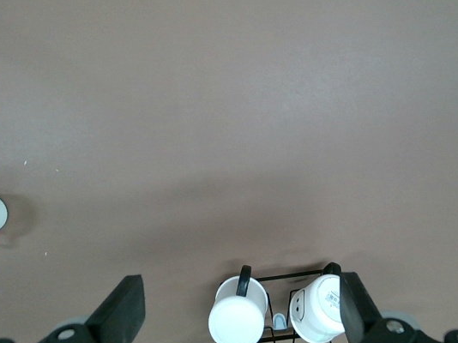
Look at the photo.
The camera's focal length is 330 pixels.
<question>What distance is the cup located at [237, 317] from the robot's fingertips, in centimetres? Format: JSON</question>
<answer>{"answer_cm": 39.1}</answer>
